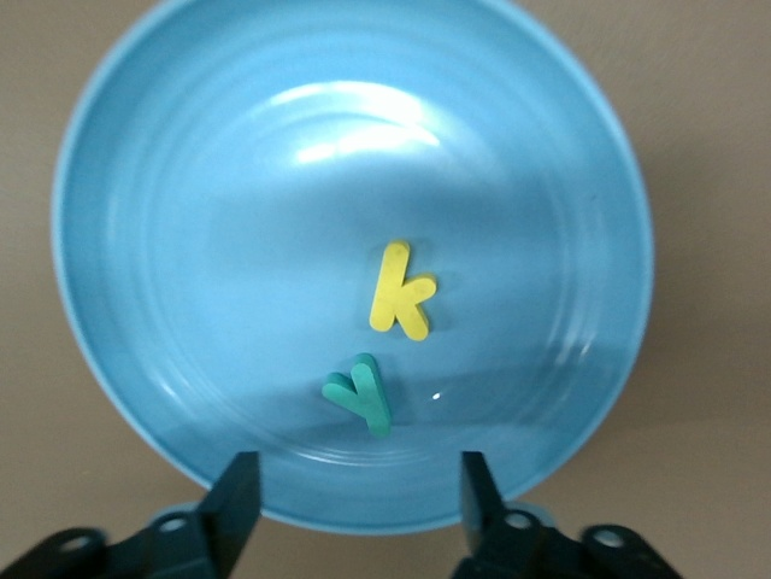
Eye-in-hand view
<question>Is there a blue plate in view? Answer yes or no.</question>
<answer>Yes</answer>
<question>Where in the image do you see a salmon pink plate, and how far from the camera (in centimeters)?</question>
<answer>There isn't a salmon pink plate in this view.</answer>
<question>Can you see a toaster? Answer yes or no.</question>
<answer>No</answer>
